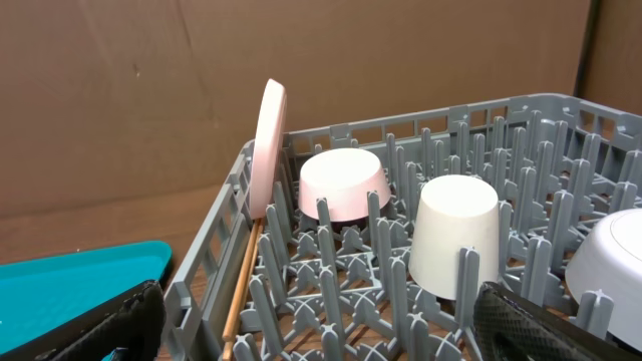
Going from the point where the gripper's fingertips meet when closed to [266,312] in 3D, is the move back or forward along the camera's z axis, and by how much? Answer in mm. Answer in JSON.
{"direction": "forward", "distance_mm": 156}

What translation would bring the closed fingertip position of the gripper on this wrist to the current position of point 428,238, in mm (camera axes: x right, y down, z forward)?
(89, 12, 165)

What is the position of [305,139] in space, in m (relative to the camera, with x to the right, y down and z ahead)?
(-0.021, -0.064, 0.533)

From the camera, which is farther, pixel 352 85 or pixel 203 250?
pixel 352 85

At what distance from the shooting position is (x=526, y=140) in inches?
18.24

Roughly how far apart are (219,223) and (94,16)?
0.42 meters

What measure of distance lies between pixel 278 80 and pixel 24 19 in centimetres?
39.6

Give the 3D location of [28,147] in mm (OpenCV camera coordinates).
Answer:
(-529, -57, 588)

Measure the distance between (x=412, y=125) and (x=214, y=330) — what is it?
0.40 metres

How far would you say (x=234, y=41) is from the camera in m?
0.53

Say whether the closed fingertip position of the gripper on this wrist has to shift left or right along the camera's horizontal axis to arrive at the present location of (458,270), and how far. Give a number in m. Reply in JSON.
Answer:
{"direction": "right", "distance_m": 0.107}

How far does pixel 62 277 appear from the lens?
0.43 metres

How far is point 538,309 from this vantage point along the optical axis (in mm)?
74

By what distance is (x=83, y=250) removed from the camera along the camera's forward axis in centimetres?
49.5

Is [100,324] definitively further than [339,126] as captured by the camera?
No

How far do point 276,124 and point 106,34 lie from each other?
36.9cm

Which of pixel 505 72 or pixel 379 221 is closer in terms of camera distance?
pixel 379 221

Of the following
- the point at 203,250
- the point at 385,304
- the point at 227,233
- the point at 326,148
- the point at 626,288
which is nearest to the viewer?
the point at 626,288

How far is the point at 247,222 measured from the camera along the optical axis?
1.344ft

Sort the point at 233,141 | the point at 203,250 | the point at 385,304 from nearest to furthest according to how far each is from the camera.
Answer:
the point at 203,250, the point at 385,304, the point at 233,141

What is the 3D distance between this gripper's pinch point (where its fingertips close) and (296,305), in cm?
22.9

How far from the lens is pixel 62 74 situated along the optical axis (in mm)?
535

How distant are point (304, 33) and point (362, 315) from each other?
43.6cm

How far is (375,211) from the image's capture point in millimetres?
337

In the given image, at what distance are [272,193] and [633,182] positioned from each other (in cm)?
40.8

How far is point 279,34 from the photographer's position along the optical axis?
0.53 meters

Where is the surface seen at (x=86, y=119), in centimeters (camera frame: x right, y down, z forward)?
(-40.9, -10.5, 57.0)
